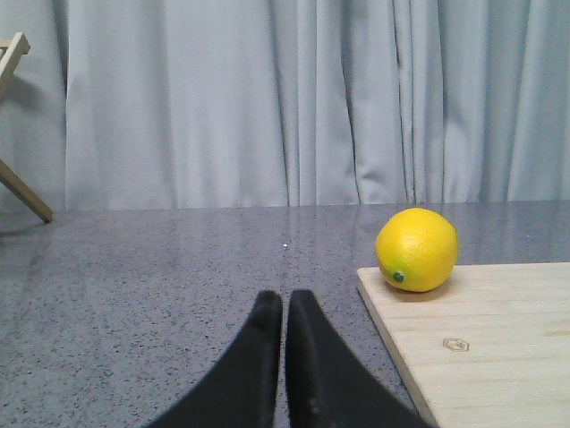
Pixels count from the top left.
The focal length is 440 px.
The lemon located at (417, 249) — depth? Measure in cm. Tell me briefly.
Around 35 centimeters.
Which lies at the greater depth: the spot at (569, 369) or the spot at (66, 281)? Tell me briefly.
Probably the spot at (66, 281).
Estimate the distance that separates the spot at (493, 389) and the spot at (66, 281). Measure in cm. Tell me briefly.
Roughly 40 centimeters in a straight line.
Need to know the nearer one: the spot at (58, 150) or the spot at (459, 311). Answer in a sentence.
The nearer one is the spot at (459, 311).
